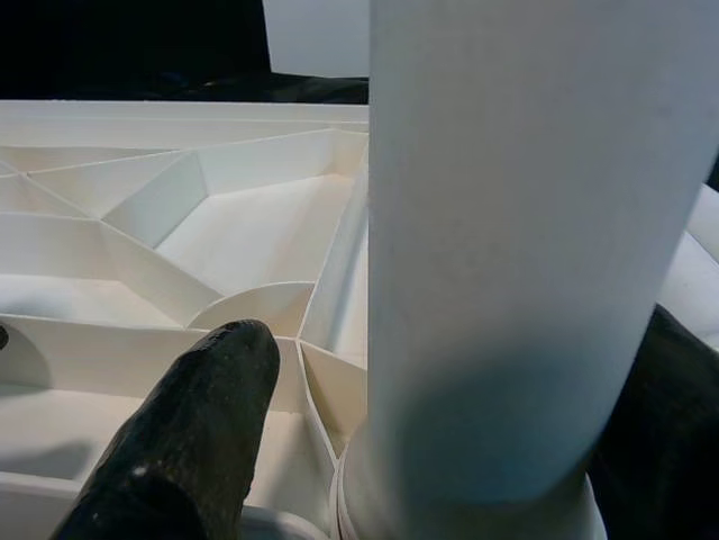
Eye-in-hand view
- viewer distance to the spot at column 184, row 246: 10.1 inches
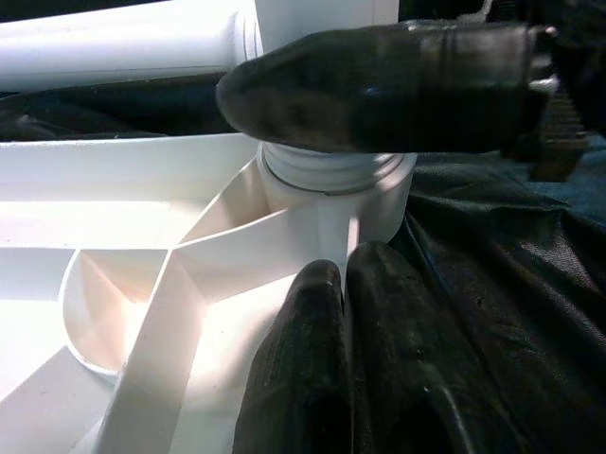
- viewer distance to the spot at column 295, row 171: 4.9 inches
